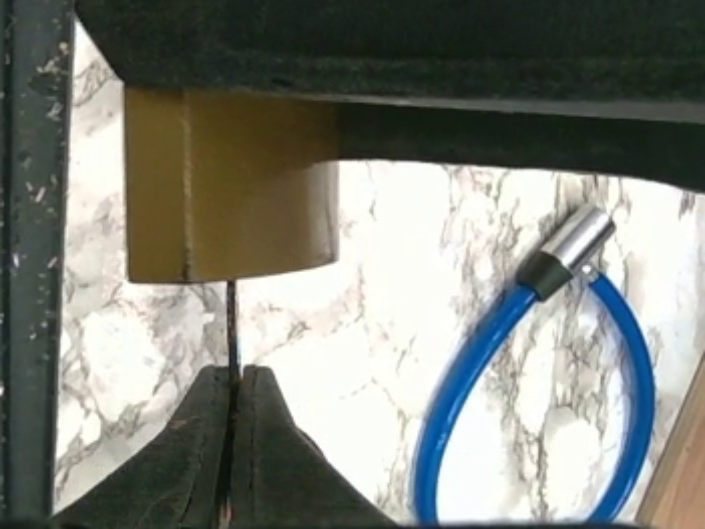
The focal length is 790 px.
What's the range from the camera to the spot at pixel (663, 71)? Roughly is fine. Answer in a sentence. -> In this image, the depth of the spot at pixel (663, 71) is roughly 7 cm.
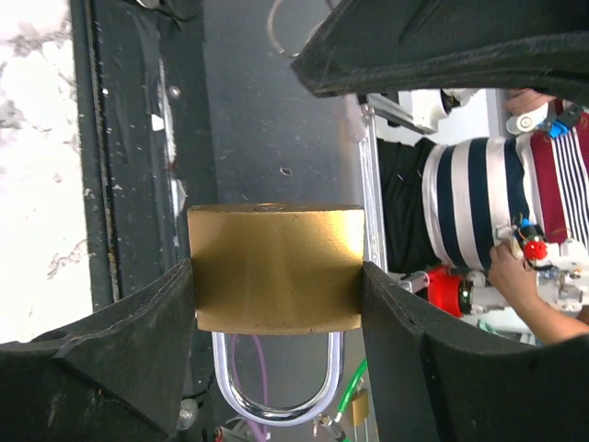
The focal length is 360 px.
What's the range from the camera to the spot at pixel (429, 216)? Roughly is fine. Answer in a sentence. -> In this image, the depth of the spot at pixel (429, 216) is roughly 99 cm.
